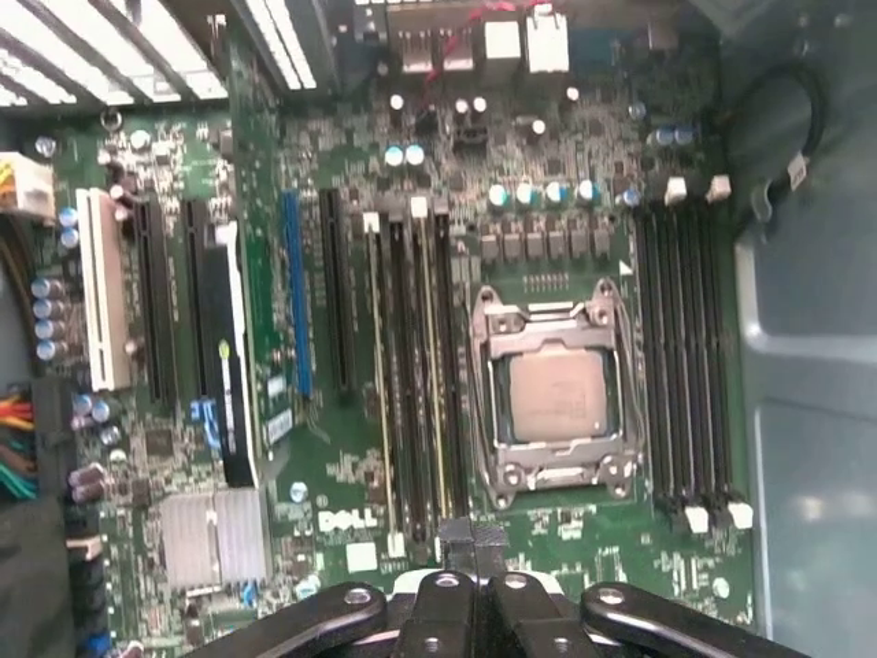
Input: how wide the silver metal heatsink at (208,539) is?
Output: 0.043 metres
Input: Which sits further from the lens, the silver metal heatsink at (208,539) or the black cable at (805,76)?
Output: the silver metal heatsink
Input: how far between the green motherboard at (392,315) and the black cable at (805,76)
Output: 0.189 metres
